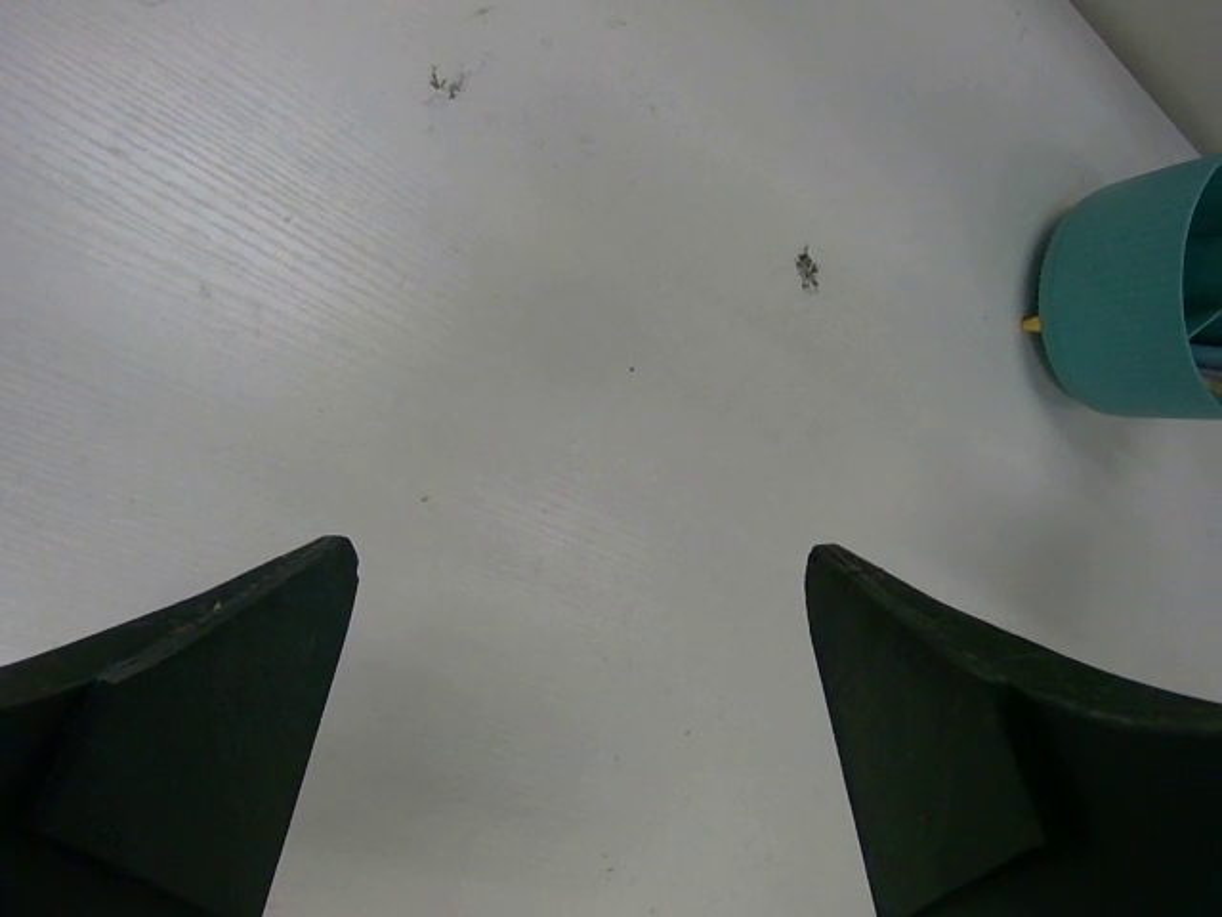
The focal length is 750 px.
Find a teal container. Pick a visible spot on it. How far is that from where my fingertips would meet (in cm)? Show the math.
Where the fingertips would meet: pixel (575, 555), depth ~ 14.9 cm
Teal container: pixel (1146, 287), depth ~ 38.7 cm
Forward = object depth - fingertip depth = 38.7 - 14.9 = 23.8 cm
Right of the fingertips ~ 29.1 cm
Down from the fingertips ~ -11.3 cm
Distance = sqrt(forward**2 + right**2 + down**2) = sqrt(23.8**2 + 29.1**2 + (-11.3)**2) = 39.3 cm
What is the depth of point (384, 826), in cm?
30.7
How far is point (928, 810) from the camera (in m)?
0.09
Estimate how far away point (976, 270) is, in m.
0.44
